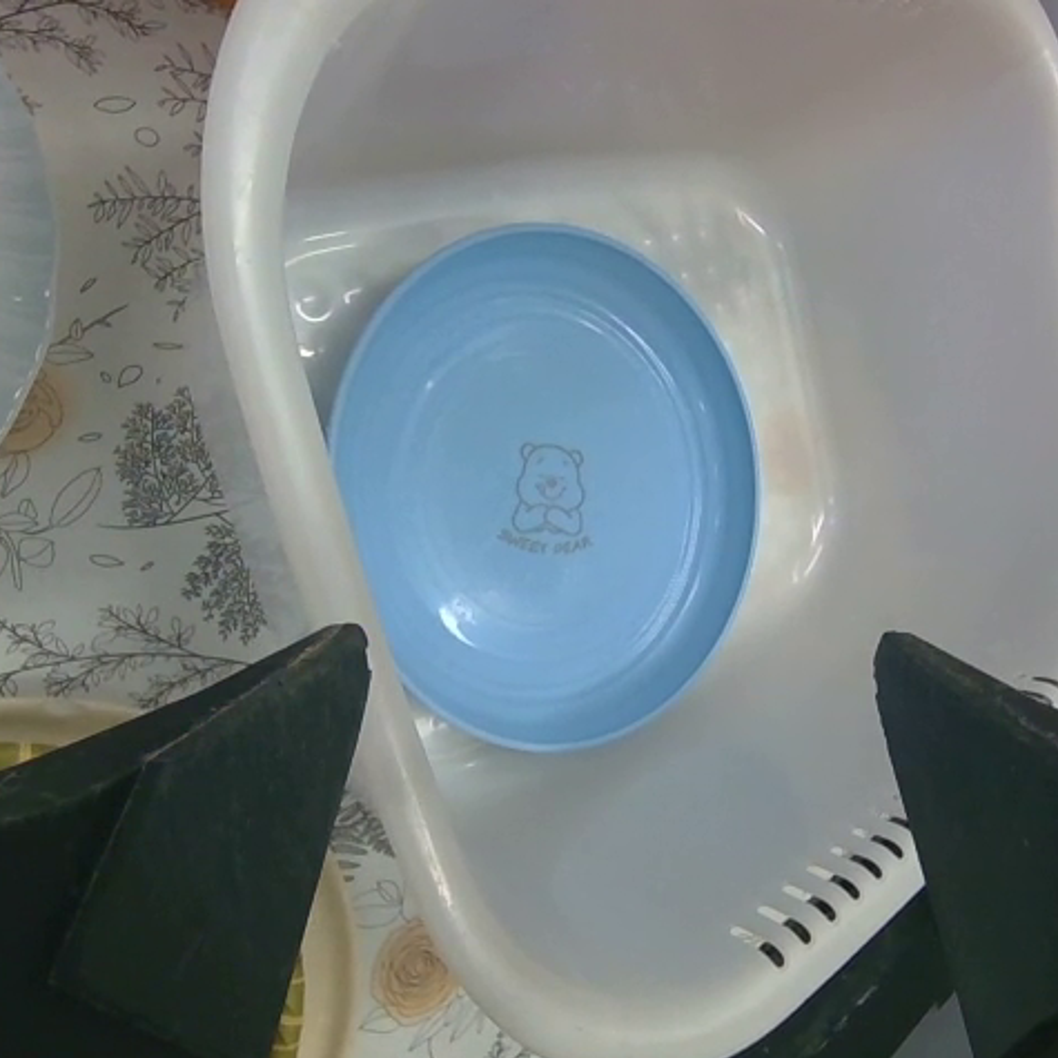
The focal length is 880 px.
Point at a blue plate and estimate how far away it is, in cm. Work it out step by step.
Position in the image: (542, 433)
Edges: (473, 236), (634, 728)
Size in pixels = √((634 - 473)² + (728 - 236)²) = 518 px
Real size ≈ 20.0 cm
Distance = focal length × real size / size in pixels = 880 × 20.0 / 518 = 34.0 cm
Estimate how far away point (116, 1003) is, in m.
0.078
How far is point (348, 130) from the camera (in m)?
0.266
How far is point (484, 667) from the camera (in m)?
0.332
